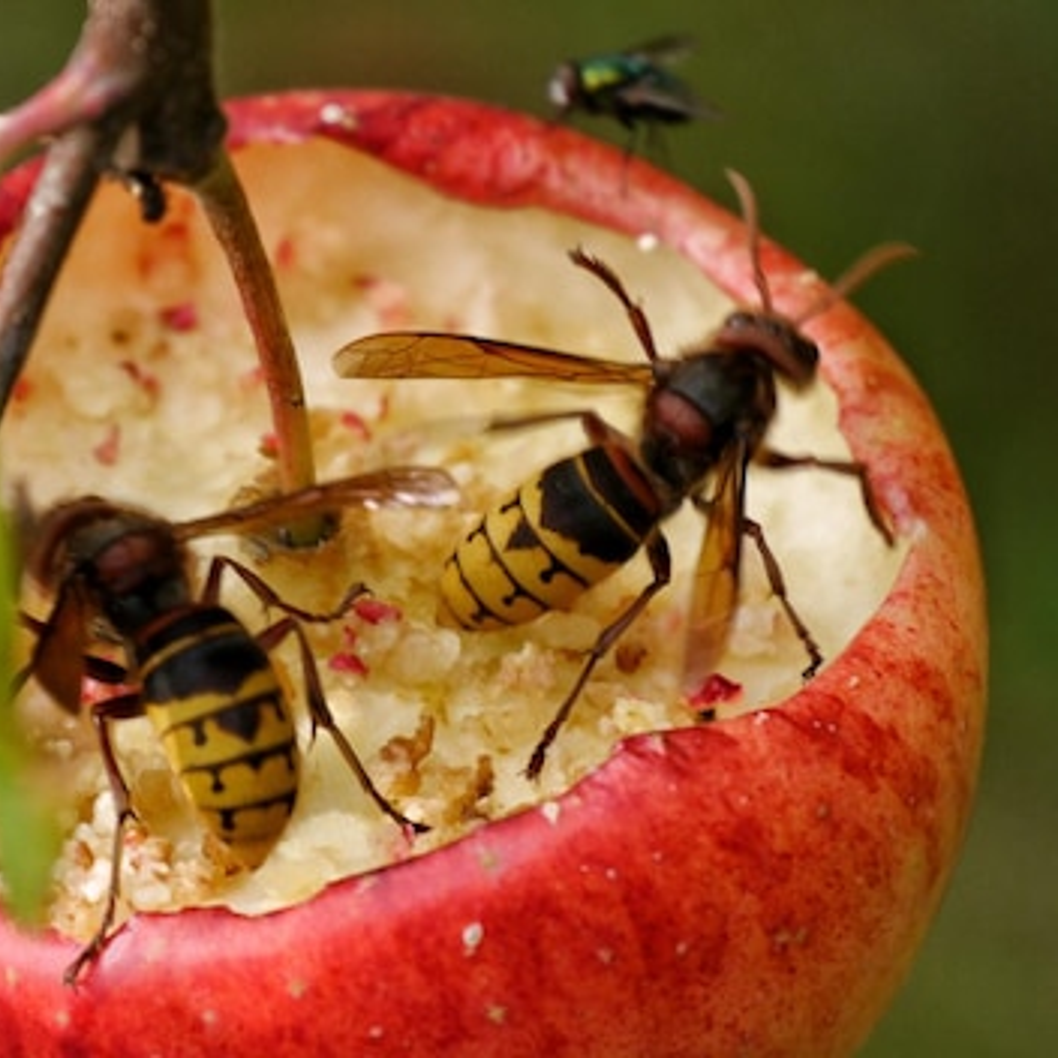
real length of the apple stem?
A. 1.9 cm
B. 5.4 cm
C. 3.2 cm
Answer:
A
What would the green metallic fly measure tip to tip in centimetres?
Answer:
1.0 cm.
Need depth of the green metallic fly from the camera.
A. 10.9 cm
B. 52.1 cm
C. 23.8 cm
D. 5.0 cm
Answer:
C
